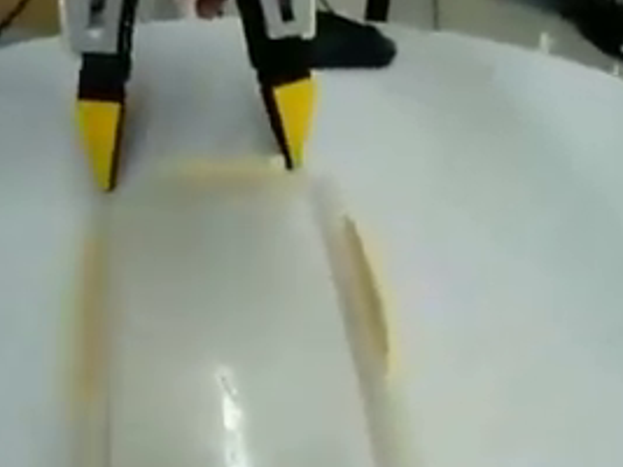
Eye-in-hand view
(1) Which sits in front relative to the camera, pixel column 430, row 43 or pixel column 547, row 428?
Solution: Pixel column 547, row 428.
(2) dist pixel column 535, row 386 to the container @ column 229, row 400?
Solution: 12.6 centimetres.
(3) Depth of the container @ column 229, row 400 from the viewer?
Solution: 16.3 centimetres.
